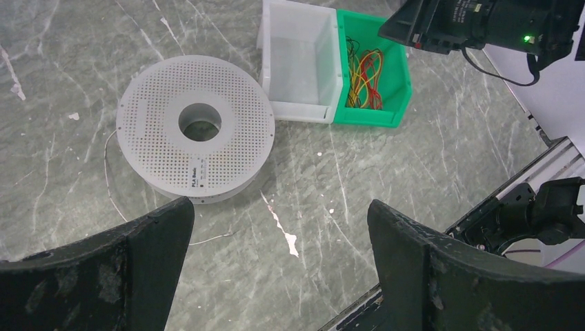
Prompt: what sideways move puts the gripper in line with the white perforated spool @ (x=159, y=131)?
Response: 0.163 m left or so.

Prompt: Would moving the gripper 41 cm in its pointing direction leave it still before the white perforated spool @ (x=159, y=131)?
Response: no

